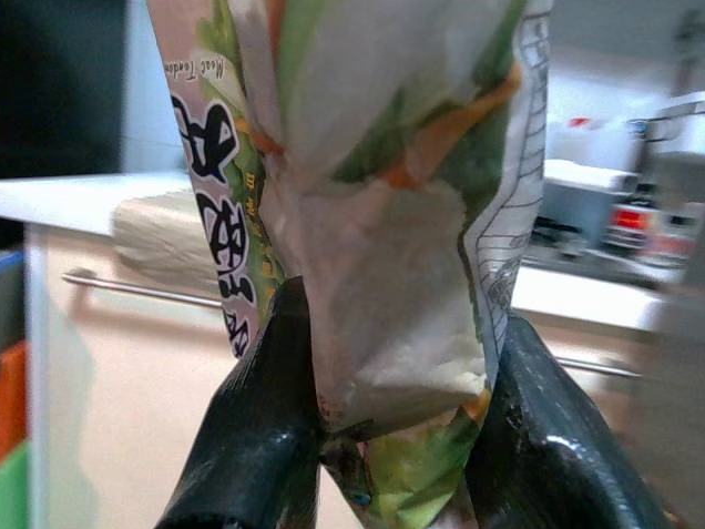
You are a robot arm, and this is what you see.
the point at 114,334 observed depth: 52.8 cm.
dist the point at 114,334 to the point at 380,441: 54.8 cm.
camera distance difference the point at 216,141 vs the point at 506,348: 5.3 cm.
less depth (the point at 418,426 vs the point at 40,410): The point at 418,426.
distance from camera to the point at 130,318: 52.0 cm.
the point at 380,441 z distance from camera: 6.4 cm.
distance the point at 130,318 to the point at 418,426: 53.3 cm.
